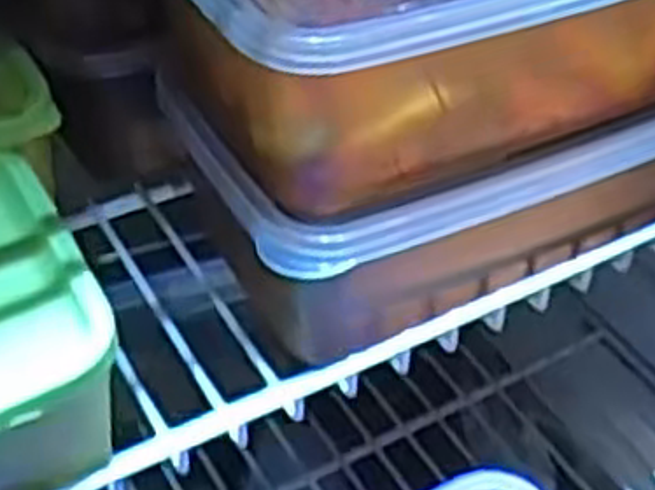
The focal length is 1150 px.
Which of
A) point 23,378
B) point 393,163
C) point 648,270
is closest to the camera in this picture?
point 23,378

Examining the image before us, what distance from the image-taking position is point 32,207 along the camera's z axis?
0.358 meters

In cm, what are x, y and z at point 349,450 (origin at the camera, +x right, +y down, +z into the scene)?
(1.3, 11.1, 63.7)

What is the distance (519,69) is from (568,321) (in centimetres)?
39.5

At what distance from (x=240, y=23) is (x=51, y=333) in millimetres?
98

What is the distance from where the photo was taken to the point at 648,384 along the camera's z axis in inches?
26.38

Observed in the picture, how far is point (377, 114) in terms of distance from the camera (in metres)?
0.335

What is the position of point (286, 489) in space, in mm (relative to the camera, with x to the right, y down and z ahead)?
(-20, 126, 616)

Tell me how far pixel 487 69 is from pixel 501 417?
1.146ft

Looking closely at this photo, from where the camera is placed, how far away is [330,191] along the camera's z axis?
34.7cm

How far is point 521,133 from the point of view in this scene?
1.196 ft

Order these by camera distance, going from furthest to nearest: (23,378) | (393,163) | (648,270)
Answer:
(648,270) > (393,163) > (23,378)

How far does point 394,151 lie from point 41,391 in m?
0.118

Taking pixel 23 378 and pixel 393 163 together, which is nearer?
pixel 23 378

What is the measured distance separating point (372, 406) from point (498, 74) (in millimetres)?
333

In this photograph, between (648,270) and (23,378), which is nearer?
(23,378)

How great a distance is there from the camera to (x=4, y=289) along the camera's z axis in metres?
0.339

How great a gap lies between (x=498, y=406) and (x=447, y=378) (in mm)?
35

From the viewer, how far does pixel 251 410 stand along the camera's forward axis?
0.387 metres

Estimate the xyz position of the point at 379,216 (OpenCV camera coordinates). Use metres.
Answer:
(0.016, -0.009, 0.364)

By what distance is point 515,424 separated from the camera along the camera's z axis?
2.144 feet

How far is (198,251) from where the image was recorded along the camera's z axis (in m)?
0.453
